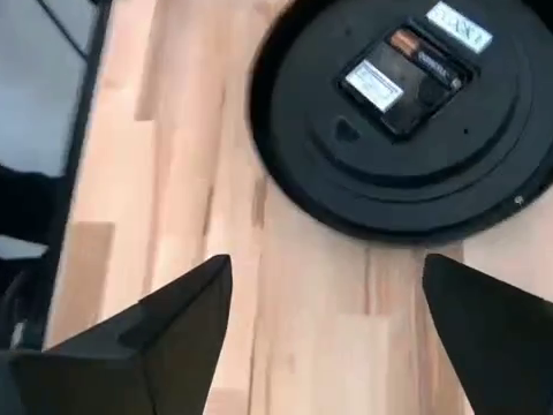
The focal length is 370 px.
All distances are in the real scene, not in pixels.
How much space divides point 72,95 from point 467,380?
0.398 m

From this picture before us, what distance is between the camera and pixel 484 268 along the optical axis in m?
0.213

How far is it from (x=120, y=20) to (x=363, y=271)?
33.1 cm

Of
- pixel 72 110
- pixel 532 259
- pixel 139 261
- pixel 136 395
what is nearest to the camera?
pixel 136 395

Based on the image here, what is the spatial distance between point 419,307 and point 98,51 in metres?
0.364

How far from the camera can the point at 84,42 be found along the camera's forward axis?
1.237 feet

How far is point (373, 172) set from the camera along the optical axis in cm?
21.4

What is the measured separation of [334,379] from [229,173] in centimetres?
16.1

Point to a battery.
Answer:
(429, 60)

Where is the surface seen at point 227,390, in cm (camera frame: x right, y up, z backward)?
(-3.2, -12.2, -24.9)

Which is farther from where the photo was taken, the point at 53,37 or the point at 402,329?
the point at 53,37

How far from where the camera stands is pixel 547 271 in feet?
0.660

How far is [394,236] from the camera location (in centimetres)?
21.1

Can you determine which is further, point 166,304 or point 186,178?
point 186,178

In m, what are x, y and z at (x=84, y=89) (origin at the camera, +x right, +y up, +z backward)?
(-0.182, 0.112, -0.362)

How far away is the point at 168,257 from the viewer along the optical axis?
289 mm

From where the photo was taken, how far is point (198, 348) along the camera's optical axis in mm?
79

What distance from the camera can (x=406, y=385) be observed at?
21.4 centimetres
